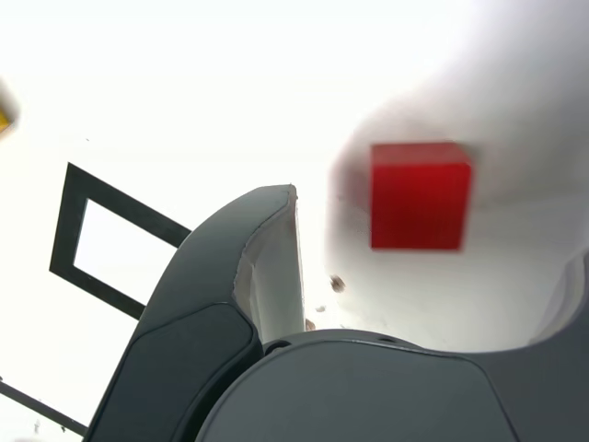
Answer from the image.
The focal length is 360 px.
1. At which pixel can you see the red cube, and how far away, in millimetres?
421,194, 148 millimeters
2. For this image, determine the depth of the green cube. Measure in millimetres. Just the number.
Green cube not visible.
